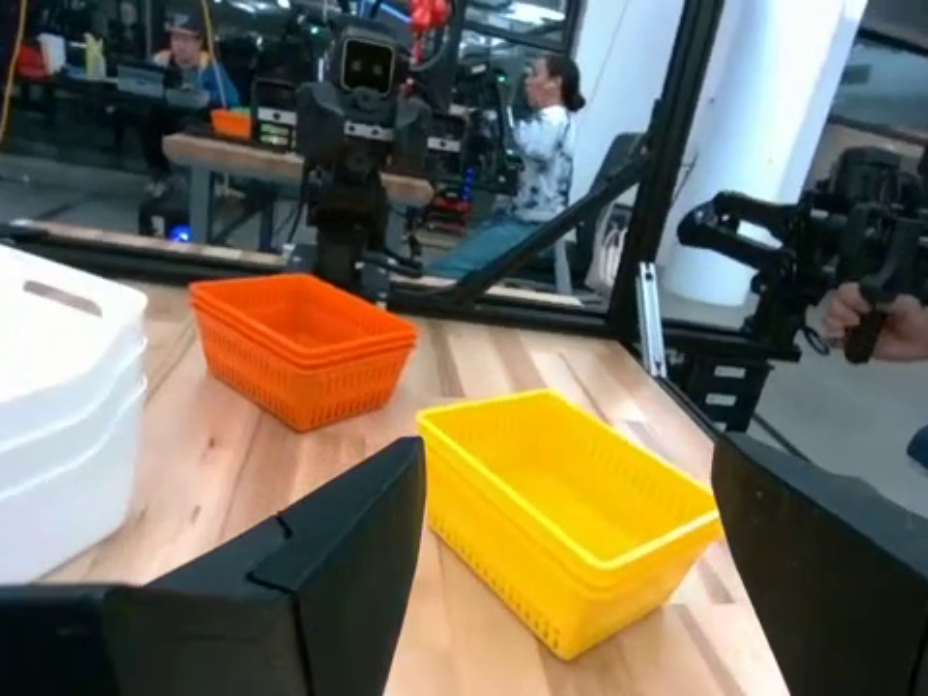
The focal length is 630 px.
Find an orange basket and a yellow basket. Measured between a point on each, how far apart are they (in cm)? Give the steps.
Orange basket: at (314, 397), depth ≈ 44.6 cm
Yellow basket: at (613, 519), depth ≈ 39.9 cm
Gap in the image plane ≈ 21.9 cm
Depth gap = 44.6 - 39.9 = 4.7 cm
Distance = sqrt(gap in the image plane^2 + depth gap^2) = sqrt(21.9^2 + 4.7^2) = 22.4 cm
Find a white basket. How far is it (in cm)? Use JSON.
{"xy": [4, 348], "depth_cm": 29.9}
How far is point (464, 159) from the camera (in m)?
0.62
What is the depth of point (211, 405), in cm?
46.8
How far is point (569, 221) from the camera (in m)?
0.78
